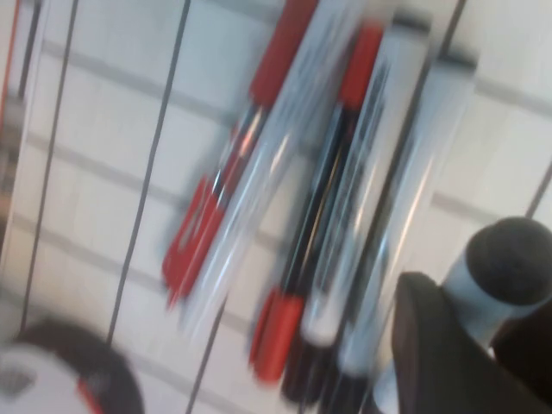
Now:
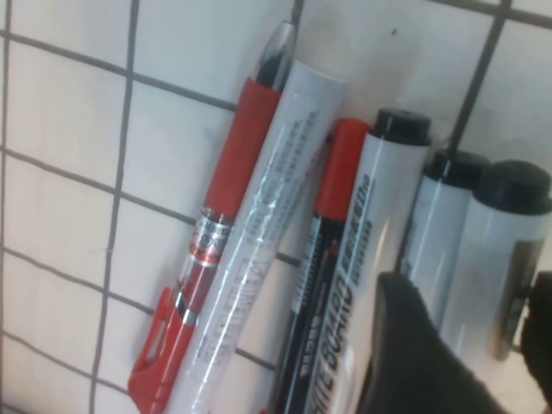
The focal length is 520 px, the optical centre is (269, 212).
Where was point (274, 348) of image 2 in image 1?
[289, 230]
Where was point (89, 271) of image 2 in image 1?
[133, 166]
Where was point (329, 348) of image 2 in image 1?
[342, 212]
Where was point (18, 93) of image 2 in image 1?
[84, 10]
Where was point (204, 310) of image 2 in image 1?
[238, 189]
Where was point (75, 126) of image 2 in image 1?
[133, 39]
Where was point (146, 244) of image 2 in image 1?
[186, 142]
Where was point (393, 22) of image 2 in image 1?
out of view
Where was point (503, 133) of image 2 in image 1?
[484, 41]
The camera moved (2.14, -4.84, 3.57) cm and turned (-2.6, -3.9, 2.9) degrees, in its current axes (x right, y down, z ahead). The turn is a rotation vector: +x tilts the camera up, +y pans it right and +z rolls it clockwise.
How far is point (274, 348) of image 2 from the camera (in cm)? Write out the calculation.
Match in image 1: (289, 230)
Lens distortion: small
With the camera's turn undone = (289, 230) rotated by (2.6, 3.9, -2.9) degrees = (325, 204)
Parallax in y = 204 − 348 = -144 px
Pixels from centre = 204 − 212 = -8 px
Depth = (focal length × move down − pixels from centre × move ahead) ÷ parallax = (520 × (-4.84) − (-8) × 3.57) ÷ (-144) = (-2516.8 − (-28.56)) ÷ (-144) = -2488.24 ÷ (-144) = 17.3 cm
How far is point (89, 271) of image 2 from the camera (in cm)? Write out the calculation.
Match in image 1: (133, 166)
Lens distortion: small
With the camera's turn undone = (133, 166) rotated by (2.6, 3.9, -2.9) degrees = (167, 149)
Parallax in y = 149 − 271 = -122 px
Pixels from centre = 149 − 212 = -63 px
Depth = (focal length × move down − pixels from centre × move ahead) ÷ parallax = (520 × (-4.84) − (-63) × 3.57) ÷ (-122) = (-2516.8 − (-224.91)) ÷ (-122) = -2291.89 ÷ (-122) = 18.8 cm
